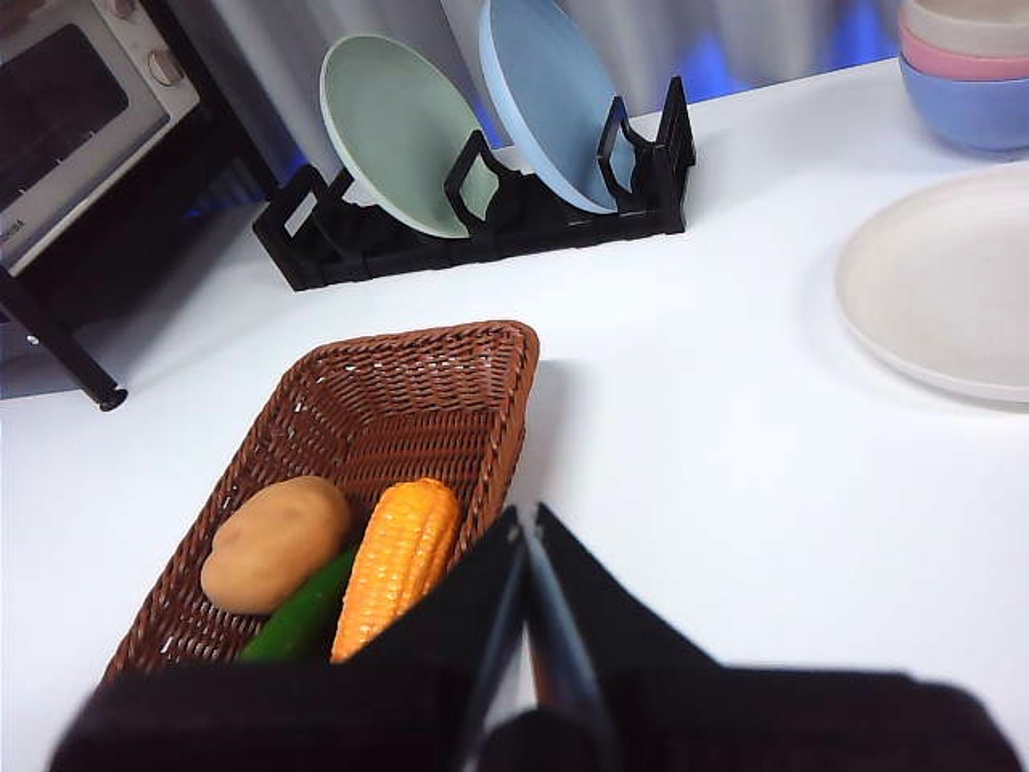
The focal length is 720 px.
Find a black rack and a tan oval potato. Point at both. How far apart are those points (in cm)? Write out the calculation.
Black rack: at (348, 242), depth: about 73.3 cm
Tan oval potato: at (295, 523), depth: about 40.6 cm
Offset in the image plane: about 22.7 cm
Depth offset = 73.3 - 40.6 = 32.7 cm
Distance = sqrt(offset in the image plane^2 + depth offset^2) = sqrt(22.7^2 + 32.7^2) = 39.8 cm
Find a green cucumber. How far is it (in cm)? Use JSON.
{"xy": [298, 631], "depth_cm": 37.2}
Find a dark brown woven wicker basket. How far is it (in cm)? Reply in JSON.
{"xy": [370, 414], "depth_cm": 53.6}
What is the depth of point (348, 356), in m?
0.52
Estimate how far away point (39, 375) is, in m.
0.81
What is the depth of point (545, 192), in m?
0.70
